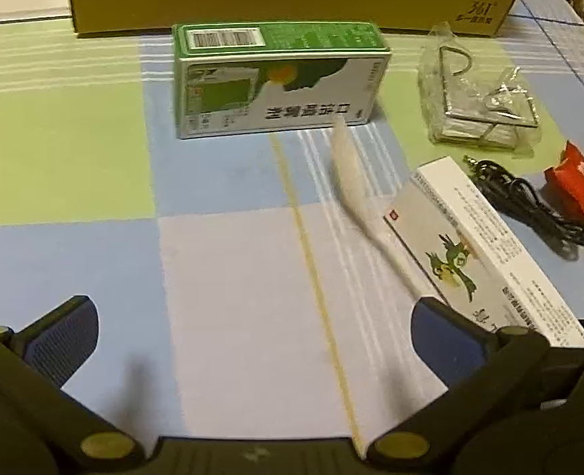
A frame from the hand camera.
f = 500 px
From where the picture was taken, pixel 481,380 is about 8.0 centimetres away.
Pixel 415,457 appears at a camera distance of 6.3 centimetres.
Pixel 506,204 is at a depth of 28.2 centimetres.
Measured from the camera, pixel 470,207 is 21.7 centimetres away.
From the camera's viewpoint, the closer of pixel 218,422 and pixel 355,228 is pixel 218,422.
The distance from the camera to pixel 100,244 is 22.8 centimetres.
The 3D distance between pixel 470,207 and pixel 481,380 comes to 15.0 centimetres.
